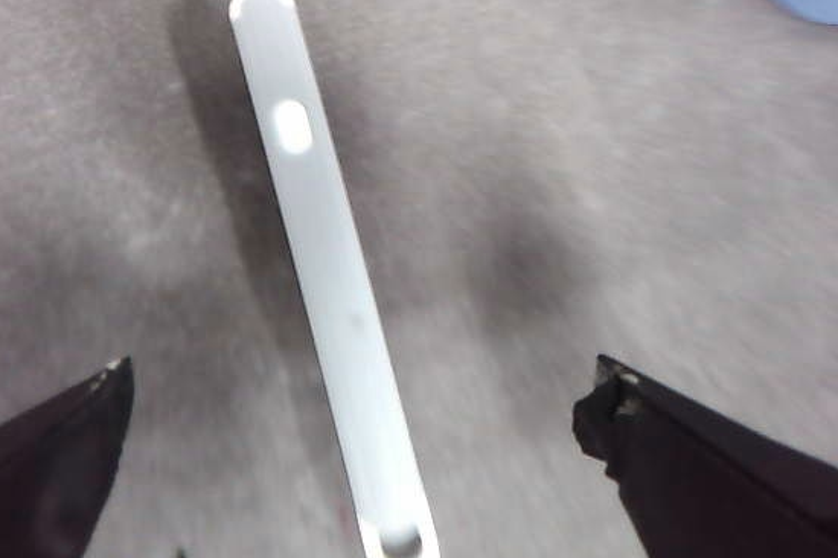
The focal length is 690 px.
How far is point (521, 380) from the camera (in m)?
0.199
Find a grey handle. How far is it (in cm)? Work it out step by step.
Position in the image: (329, 273)
Edges: (303, 296), (368, 280)
Span in the image = √((368 − 303)² + (296 − 280)²) = 67 px
True span ≈ 1.9 cm
Distance = focal length × true span ÷ span in the image = 690 × 1.9 ÷ 67 = 19.6 cm
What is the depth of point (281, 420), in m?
0.189
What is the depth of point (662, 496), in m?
0.109
